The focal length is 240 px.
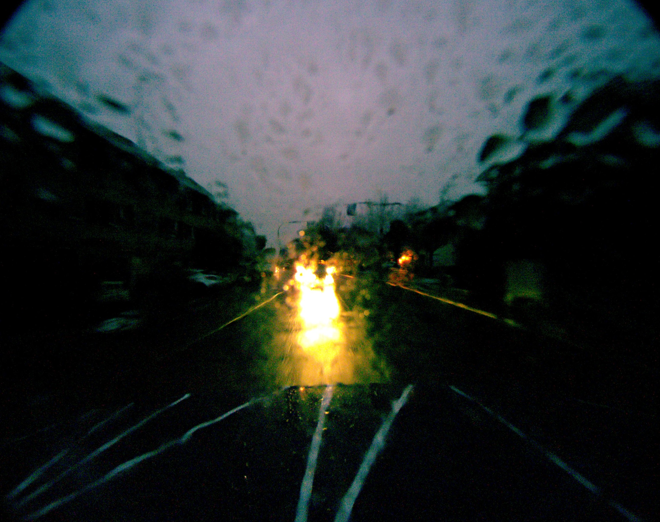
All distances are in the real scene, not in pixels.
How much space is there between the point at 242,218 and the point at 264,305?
22.9 meters

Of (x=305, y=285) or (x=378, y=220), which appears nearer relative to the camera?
(x=305, y=285)

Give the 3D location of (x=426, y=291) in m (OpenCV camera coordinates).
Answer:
(5.11, 1.63, 12.57)

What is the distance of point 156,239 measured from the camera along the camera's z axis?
1541 centimetres

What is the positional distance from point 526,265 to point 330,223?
3371 centimetres

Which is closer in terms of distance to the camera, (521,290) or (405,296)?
(521,290)

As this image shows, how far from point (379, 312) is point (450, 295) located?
4819 millimetres

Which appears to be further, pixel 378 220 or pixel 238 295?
pixel 378 220

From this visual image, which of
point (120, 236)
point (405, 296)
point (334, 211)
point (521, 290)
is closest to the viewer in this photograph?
point (521, 290)

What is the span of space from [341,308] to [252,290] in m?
8.57

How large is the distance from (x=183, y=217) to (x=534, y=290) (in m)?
21.3

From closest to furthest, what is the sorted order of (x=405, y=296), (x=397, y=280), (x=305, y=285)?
(x=405, y=296)
(x=397, y=280)
(x=305, y=285)

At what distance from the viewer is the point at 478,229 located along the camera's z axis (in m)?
8.74

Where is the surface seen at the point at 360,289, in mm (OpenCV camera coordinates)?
(1930, 1840, 15138)

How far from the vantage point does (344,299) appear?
1127 cm

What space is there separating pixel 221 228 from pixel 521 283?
25.5m

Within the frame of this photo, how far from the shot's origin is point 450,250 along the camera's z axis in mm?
38261

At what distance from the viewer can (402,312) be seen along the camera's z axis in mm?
8083

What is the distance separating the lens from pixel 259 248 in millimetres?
53945

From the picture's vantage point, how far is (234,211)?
28640 millimetres

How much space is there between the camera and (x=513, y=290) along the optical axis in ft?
23.6

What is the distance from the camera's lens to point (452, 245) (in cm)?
3780

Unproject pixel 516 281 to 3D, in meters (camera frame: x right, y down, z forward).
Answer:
(5.52, 0.62, 7.03)
